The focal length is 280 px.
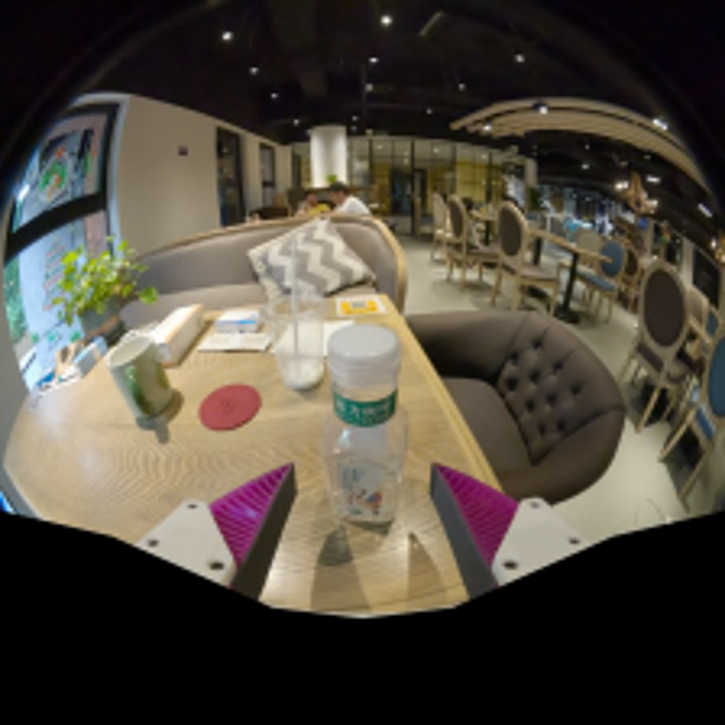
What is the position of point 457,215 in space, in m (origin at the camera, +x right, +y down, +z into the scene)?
(0.952, -1.468, 2.456)

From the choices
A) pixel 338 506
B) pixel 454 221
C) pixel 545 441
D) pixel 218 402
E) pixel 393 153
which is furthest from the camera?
pixel 393 153

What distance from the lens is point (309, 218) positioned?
1.380 meters

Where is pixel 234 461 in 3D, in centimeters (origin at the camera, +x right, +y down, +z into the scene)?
(-13.8, 10.7, 26.9)

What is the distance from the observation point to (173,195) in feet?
5.958

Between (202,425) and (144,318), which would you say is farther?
(144,318)

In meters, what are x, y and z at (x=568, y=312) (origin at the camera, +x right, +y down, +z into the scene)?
(2.020, -0.485, 2.214)

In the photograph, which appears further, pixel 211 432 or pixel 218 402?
pixel 218 402

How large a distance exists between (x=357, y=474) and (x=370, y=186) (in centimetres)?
600.3

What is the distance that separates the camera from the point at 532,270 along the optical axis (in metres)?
2.040

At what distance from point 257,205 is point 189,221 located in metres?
2.325

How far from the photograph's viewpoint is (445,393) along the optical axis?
360mm

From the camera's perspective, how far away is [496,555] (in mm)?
67

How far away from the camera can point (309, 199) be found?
11.488 ft

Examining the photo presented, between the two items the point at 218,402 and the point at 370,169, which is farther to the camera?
the point at 370,169

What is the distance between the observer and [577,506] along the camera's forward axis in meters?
0.802

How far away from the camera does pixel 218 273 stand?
1394 mm

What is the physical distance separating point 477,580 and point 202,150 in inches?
147.15

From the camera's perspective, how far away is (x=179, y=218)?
2.021 metres

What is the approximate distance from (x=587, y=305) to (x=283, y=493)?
143.53 inches

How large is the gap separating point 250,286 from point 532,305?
2595mm

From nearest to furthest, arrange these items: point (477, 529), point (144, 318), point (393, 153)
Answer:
point (477, 529) < point (144, 318) < point (393, 153)

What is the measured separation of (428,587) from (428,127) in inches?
252.92
